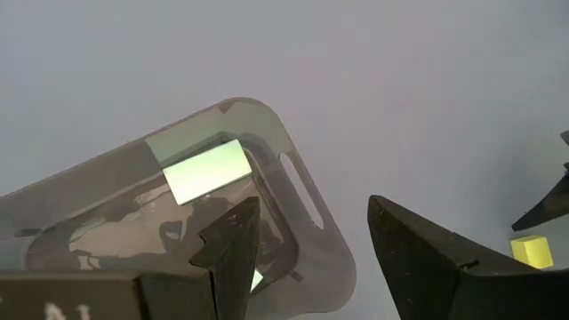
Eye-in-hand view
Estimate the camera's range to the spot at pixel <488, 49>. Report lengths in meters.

0.342 m

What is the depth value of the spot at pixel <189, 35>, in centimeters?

25.1 cm

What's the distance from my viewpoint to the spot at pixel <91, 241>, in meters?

0.210 m

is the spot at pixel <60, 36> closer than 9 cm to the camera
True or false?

False

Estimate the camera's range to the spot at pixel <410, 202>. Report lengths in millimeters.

286 mm

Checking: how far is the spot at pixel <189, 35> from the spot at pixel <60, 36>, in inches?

3.8 in

